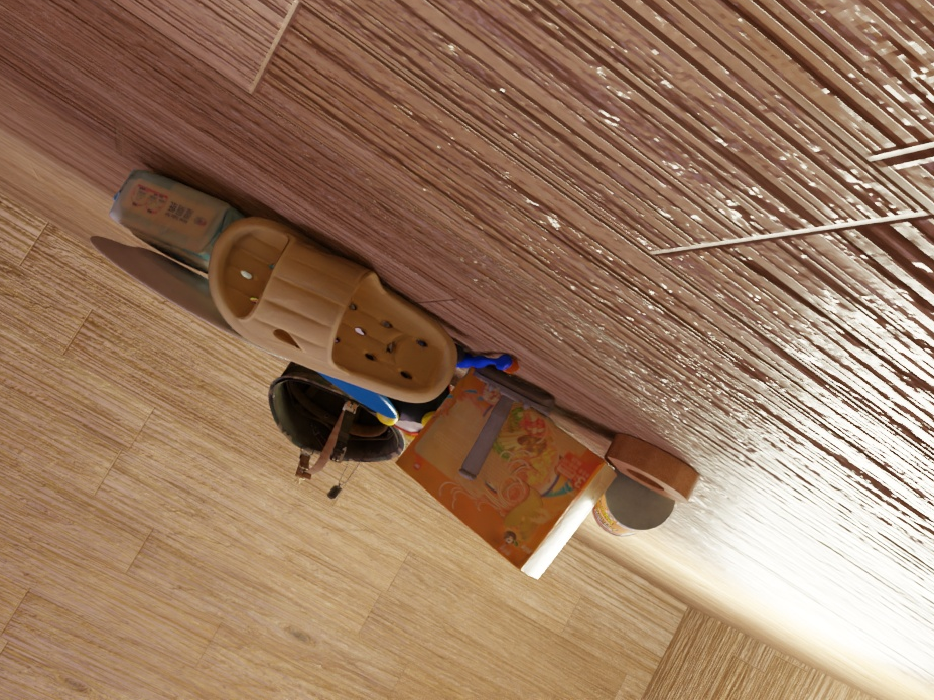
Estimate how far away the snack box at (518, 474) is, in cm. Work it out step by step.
Opposite edges: (436, 411), (578, 528)
True span parallel to the image plane ≈ 20.3 cm
Span in pixels = √((578 - 436)² + (528 - 411)²) = 184 px
Focal length ≈ 920 px
Distance from the camera = focal length · true span / span in pixels = 920 · 20.3 / 184 = 101.5 cm
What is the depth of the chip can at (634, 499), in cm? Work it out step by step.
Opposite edges: (604, 491), (664, 521)
True span parallel to the image plane ≈ 7.9 cm
Span in pixels = √((664 - 604)² + (521 - 491)²) = 67 px
Distance from the camera = focal length · true span / span in pixels = 920 · 7.9 / 67 = 108.5 cm
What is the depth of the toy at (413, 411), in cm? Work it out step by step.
Opposite edges: (392, 404), (450, 389)
True span parallel to the image plane ≈ 8.1 cm
Span in pixels = √((450 - 392)² + (404 - 389)²) = 60 px
Distance from the camera = focal length · true span / span in pixels = 920 · 8.1 / 60 = 124.2 cm
